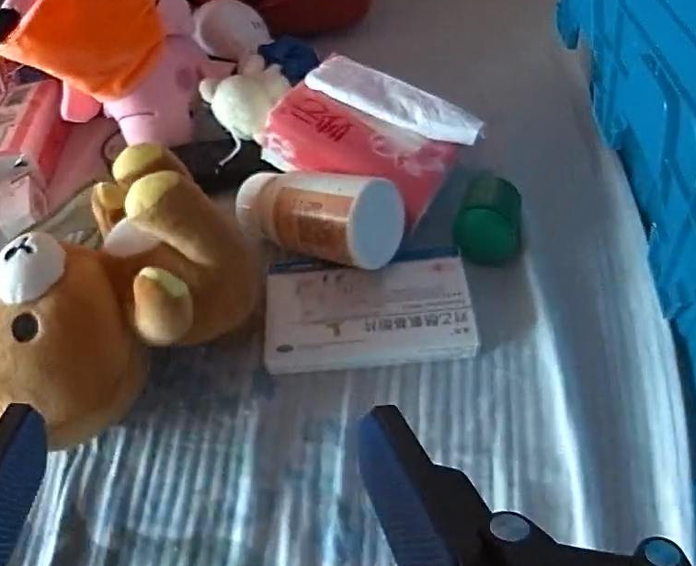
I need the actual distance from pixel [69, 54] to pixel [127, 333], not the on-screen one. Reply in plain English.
Roughly 192 millimetres.
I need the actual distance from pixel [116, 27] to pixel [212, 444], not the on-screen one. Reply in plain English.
Roughly 272 millimetres.
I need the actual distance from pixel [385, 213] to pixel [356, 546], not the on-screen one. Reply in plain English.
Roughly 174 millimetres.
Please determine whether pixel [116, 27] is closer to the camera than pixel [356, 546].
no
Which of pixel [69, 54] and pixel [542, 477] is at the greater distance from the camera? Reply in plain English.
That's pixel [69, 54].
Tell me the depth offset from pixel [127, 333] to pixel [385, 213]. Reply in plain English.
47 millimetres behind.
